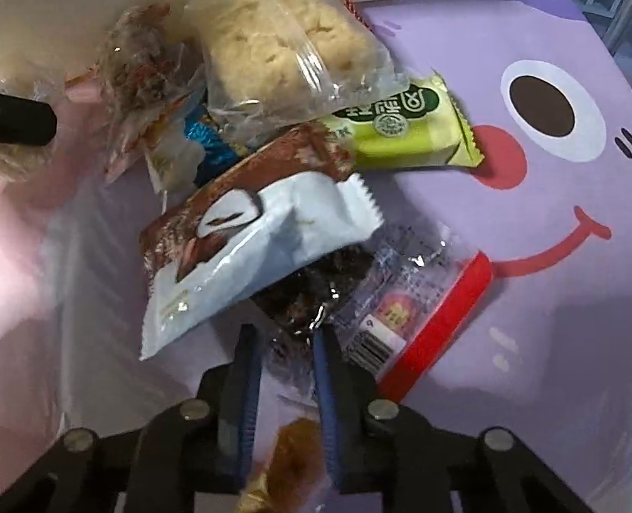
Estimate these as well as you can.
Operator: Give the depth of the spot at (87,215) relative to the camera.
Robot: Close to 15.5 cm.
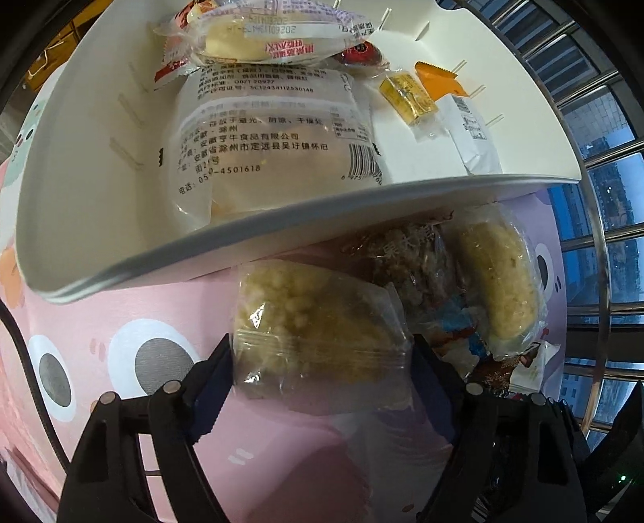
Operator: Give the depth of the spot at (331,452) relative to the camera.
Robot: Close to 12.7 cm.
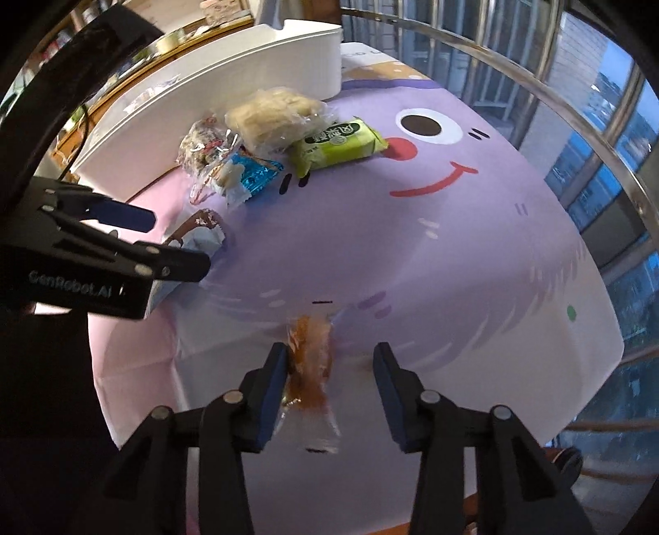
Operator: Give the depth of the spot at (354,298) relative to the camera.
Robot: Close to 14.1 cm.
